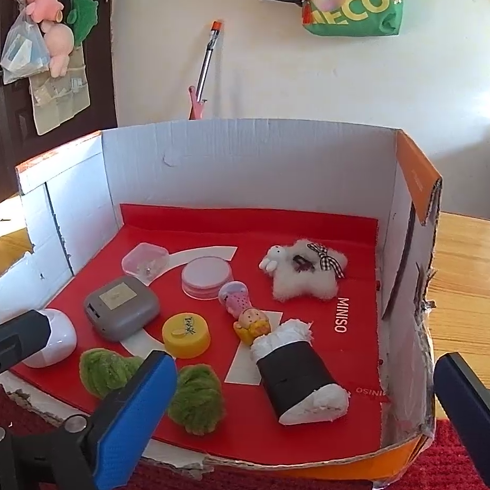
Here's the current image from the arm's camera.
A bar sliding in from the right side of the image would reach which one last, the black-and-white plush roll or the yellow lid?
Answer:
the yellow lid
If you swept your gaze across the photo from one side edge to the other, which edge, left or right, should you start from to reach the grey case @ 122,307 as early as possible?
Answer:
left
Splitting the image with a vertical line between the yellow lid and the white fluffy plush, is the white fluffy plush in the left or right part?
Answer:
right
If you covered the half of the photo that doesn't show the grey case @ 122,307, which half would stay visible, left or right?
Answer:
left
